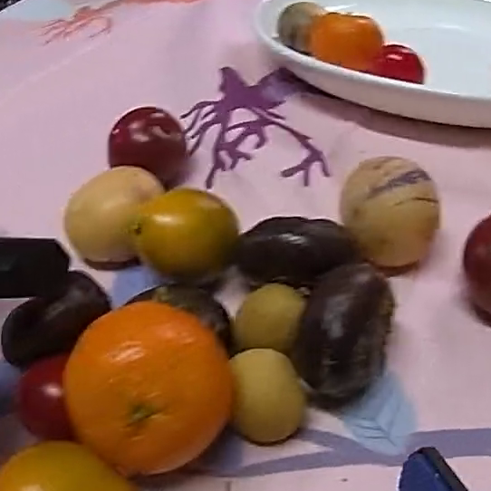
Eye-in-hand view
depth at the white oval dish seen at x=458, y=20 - 0.347 m
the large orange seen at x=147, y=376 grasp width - 0.044 m
